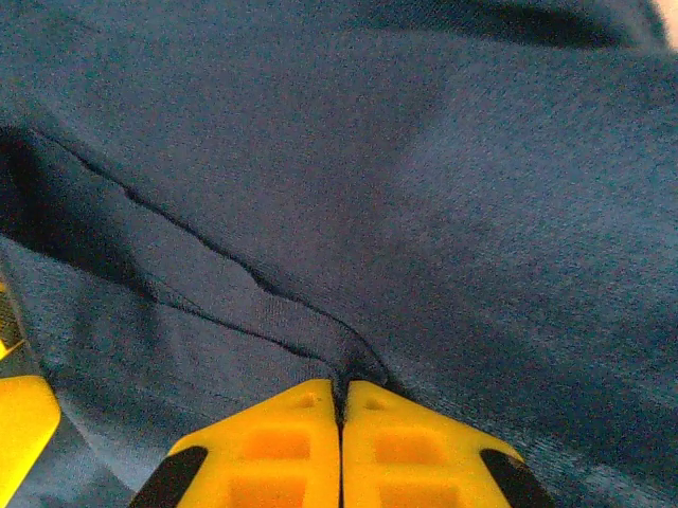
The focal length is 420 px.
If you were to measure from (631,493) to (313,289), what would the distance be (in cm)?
6.9

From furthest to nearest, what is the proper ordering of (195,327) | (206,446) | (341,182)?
(195,327) > (341,182) > (206,446)

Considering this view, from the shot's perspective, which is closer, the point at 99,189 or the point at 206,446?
the point at 206,446

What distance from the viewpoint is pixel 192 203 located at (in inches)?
4.15

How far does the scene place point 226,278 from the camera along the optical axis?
10.5 centimetres

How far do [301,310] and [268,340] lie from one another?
12mm

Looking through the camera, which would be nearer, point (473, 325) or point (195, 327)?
point (473, 325)

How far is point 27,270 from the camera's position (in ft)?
0.369

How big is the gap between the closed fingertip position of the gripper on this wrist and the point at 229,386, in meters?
0.031

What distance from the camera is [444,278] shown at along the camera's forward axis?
0.080m

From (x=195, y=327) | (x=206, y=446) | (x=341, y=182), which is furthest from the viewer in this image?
(x=195, y=327)

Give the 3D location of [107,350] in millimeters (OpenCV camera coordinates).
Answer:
(-63, 27, 114)

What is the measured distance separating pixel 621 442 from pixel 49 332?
0.441ft

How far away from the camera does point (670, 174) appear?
61 mm

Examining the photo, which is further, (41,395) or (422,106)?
(41,395)

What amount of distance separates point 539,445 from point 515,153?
52 millimetres

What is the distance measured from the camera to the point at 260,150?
0.094 meters

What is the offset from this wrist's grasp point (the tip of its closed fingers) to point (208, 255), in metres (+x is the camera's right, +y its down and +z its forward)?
(-0.035, -0.033, 0.013)

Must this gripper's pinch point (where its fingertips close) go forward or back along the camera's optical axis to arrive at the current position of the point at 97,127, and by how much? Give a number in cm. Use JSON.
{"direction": "forward", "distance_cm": 2.0}

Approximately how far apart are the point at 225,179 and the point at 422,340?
58 millimetres

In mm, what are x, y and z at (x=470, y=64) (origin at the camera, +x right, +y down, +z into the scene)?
(23, -32, 70)

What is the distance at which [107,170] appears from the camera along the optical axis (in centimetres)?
11.9

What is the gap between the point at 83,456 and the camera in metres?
0.138

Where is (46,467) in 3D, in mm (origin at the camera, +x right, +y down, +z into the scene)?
(-99, 72, 140)

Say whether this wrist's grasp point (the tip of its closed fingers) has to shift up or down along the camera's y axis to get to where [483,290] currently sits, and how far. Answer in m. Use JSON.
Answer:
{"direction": "up", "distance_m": 0.027}

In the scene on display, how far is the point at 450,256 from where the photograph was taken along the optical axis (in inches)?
3.09

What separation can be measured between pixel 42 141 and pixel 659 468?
0.565ft
